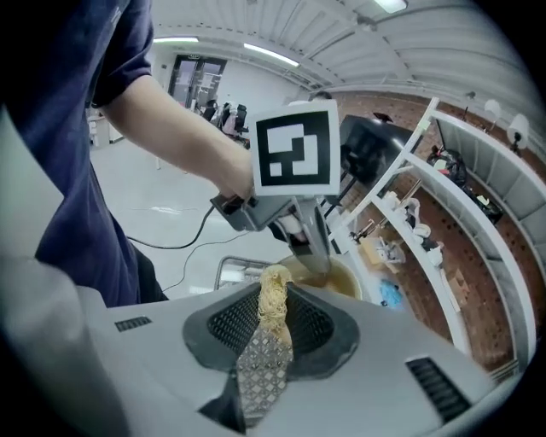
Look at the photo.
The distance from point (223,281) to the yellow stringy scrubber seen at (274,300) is 15.6 inches.
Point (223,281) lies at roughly 16.3 inches from the camera.
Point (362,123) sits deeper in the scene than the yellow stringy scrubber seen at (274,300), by 40.5 inches.
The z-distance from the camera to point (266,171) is 3.3 inches.
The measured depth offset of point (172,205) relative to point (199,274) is 12.3 inches.
